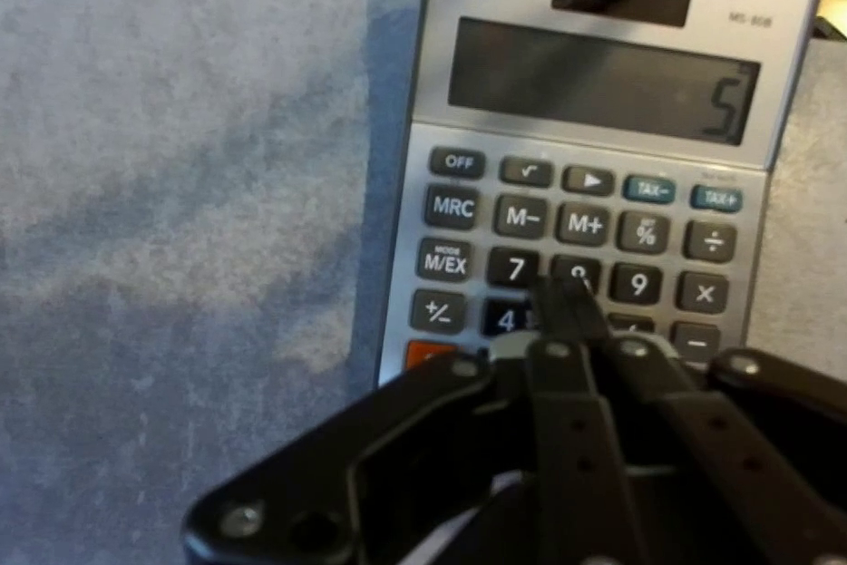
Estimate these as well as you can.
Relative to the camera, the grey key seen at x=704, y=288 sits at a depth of 18.4 centimeters.
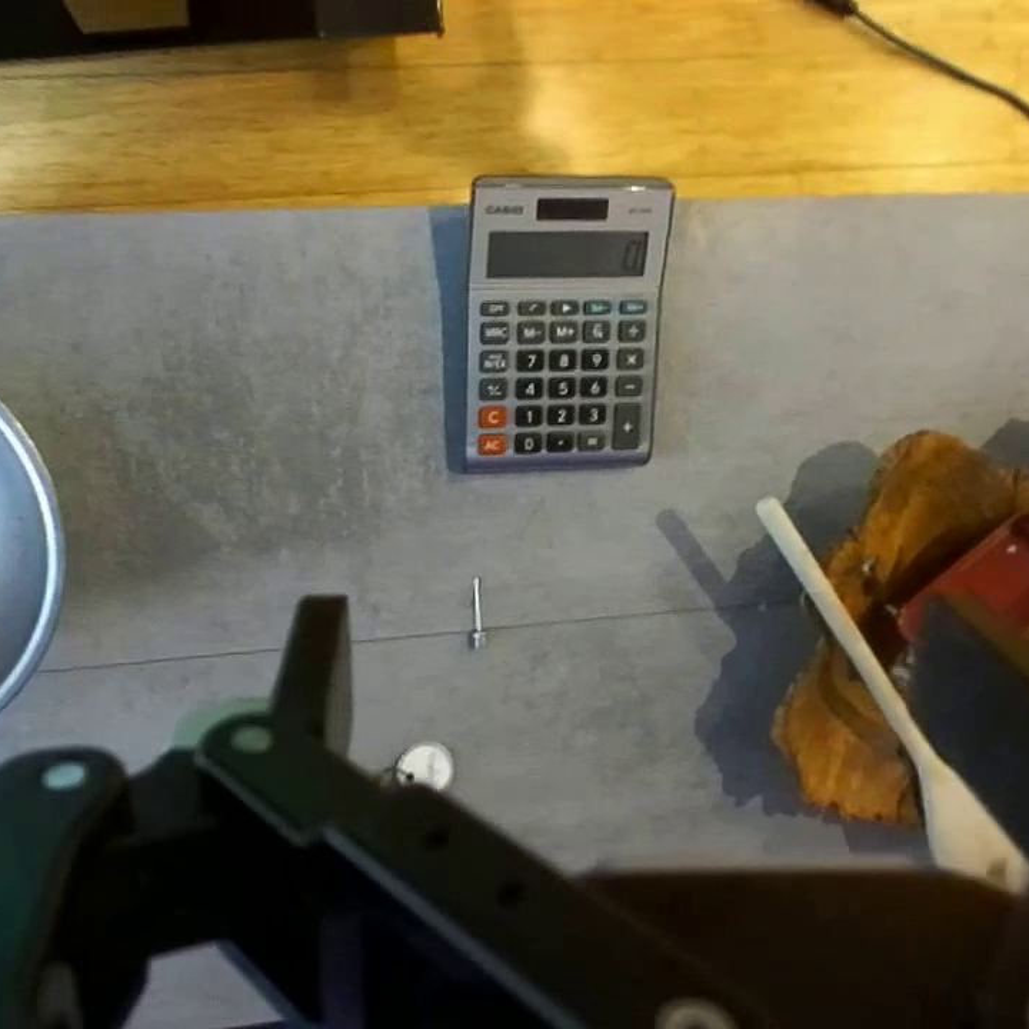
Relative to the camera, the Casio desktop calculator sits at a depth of 51.4 centimeters.
